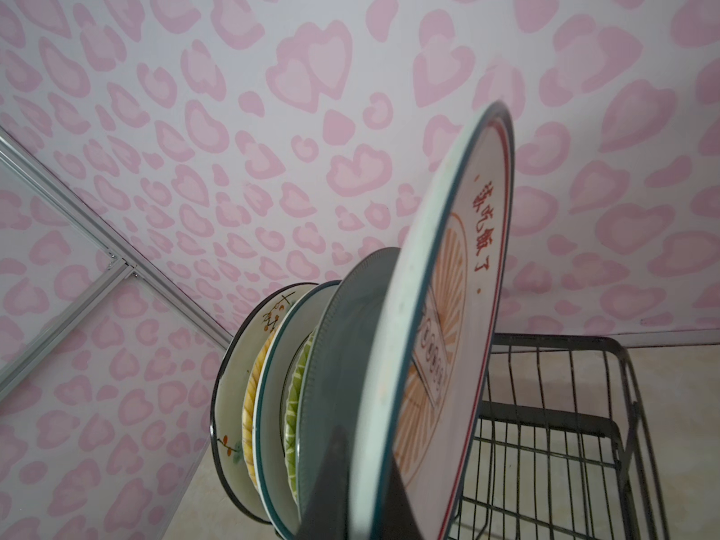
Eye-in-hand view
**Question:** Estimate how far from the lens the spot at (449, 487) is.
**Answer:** Looks like 179 mm.

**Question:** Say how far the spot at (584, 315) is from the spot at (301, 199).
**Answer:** It comes to 484 mm.

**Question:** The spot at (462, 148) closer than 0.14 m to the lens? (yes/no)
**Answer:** yes

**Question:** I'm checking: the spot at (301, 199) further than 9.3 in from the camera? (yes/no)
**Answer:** yes

